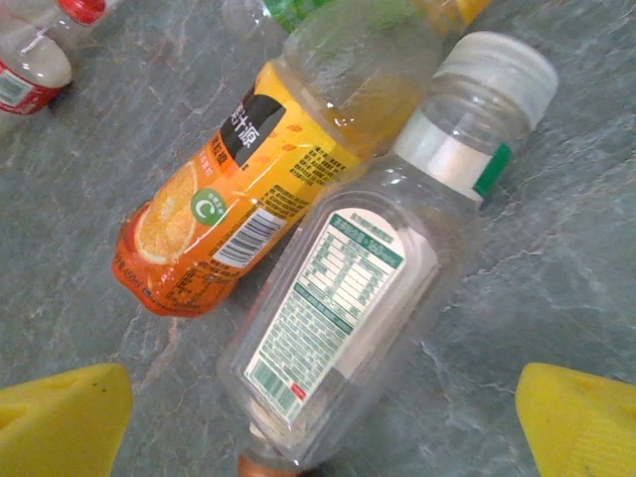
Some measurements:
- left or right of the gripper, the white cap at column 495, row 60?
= right
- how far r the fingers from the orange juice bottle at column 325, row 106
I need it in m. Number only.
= 0.10
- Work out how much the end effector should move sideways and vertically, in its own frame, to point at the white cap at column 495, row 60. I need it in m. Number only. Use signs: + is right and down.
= (0.06, -0.07)
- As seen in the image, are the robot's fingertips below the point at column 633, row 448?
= no
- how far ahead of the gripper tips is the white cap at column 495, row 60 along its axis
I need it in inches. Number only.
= 3
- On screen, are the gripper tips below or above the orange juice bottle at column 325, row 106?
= below
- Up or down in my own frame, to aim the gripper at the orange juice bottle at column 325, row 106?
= up
